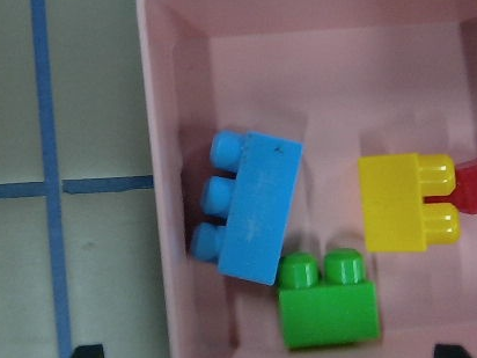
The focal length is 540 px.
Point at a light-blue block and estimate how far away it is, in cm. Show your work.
Pixel: (255, 202)
Edges: (230, 275), (260, 133)
Apparent size = √((260 − 230)² + (275 − 133)²) = 145 px
Real size ≈ 9.2 cm
Distance = focal length × real size / apparent size = 540 × 9.2 / 145 = 34.3 cm
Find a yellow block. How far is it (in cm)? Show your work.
Pixel: (402, 223)
Edges: (405, 154), (413, 250)
Apparent size = √((413 − 405)² + (250 − 154)²) = 96 px
Real size ≈ 6.1 cm
Distance = focal length × real size / apparent size = 540 × 6.1 / 96 = 34.3 cm
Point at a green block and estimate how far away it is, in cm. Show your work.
Pixel: (329, 312)
Edges: (280, 302), (375, 293)
Apparent size = √((375 − 280)² + (302 − 293)²) = 95 px
Real size ≈ 6.3 cm
Distance = focal length × real size / apparent size = 540 × 6.3 / 95 = 35.8 cm
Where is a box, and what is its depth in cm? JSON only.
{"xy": [463, 58], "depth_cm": 39.6}
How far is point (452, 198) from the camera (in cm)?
35.4
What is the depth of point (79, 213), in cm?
39.2
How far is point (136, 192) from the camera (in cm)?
39.3
